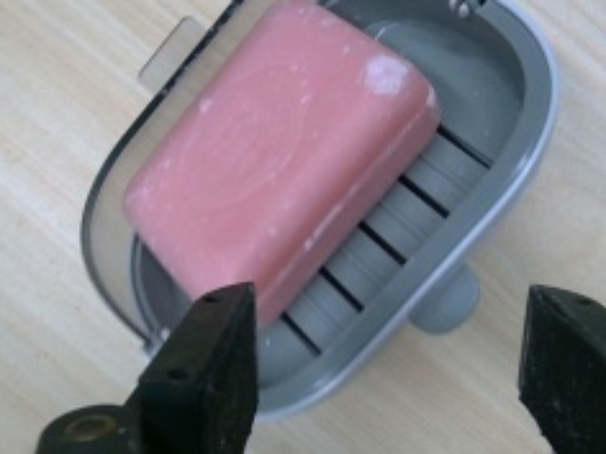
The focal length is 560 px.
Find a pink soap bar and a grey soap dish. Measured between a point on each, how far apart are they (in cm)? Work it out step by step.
Pink soap bar: pixel (309, 124), depth ≈ 15.5 cm
Grey soap dish: pixel (424, 293), depth ≈ 15.5 cm
Offset across the image ≈ 5.7 cm
Depth offset = 15.5 - 15.5 = 0.0 cm
Total distance = √(offset across the image² + depth offset²) = √(5.7² + 0.0²) = 5.7 cm
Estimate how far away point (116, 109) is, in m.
0.193
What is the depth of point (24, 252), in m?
0.199
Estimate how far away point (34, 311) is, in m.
0.201
